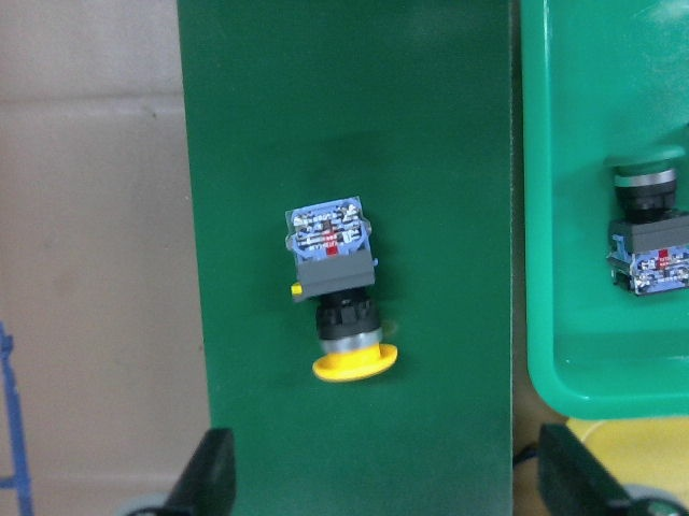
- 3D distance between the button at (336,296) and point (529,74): 15.0 cm.
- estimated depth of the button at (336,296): 21.2 cm.
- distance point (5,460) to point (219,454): 27.2 cm.
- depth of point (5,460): 31.3 cm.
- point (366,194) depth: 21.9 cm.
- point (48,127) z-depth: 28.8 cm.
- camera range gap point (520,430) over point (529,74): 5.7 cm.
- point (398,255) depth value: 22.2 cm.
